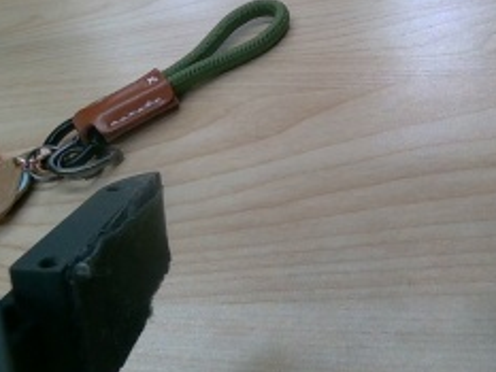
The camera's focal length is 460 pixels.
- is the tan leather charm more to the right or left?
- left
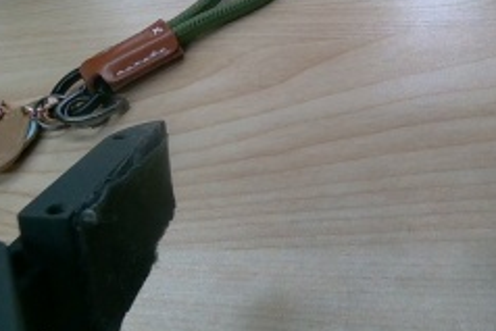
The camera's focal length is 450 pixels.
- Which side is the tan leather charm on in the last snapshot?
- left
